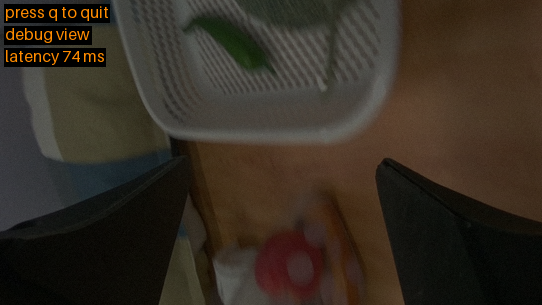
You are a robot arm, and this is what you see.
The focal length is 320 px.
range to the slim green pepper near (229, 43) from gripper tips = 0.244 m
